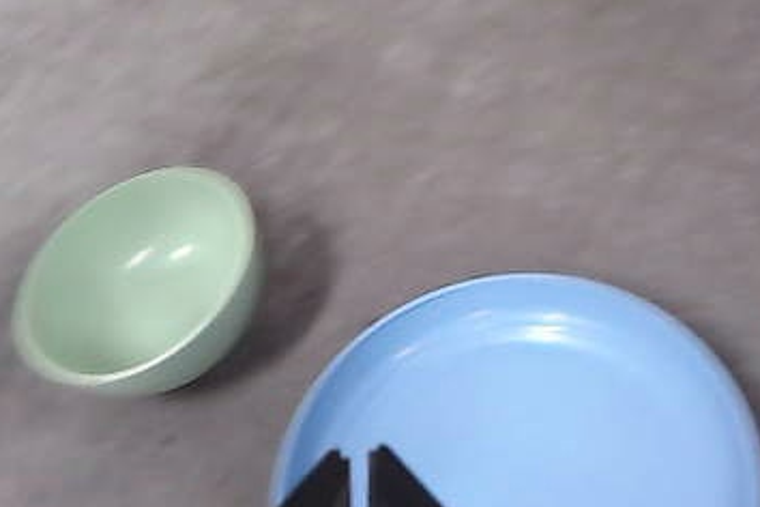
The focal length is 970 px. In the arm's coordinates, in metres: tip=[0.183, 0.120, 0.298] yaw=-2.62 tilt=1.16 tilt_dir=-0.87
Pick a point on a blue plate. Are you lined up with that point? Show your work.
Blue plate: pixel (574, 424)
Spot straight below the gripper: below the picture
Gap right in the picture: about -0.007 m
Gap up in the picture: about 0.171 m
Picture right, in the arm's axes = (cos(yaw), sin(yaw)) = (cos(-2.62), sin(-2.62)) = (-0.867, -0.498)
Picture up, in the arm's axes = (-sin(yaw), cos(yaw)) = (0.498, -0.867)
Move = gap right * picture right + gap up * picture up = -0.007 * (-0.867, -0.498) + 0.171 * (0.498, -0.867) = (0.091, -0.145) m
Target = tip + move = (0.183, 0.120) + (0.091, -0.145) = (0.274, -0.025) m
Distance to move = sqrt(0.091^2 + (-0.145)^2) = 0.171 m
Lined up (within 0.02 m)? 0.171 >= 0.02, so no
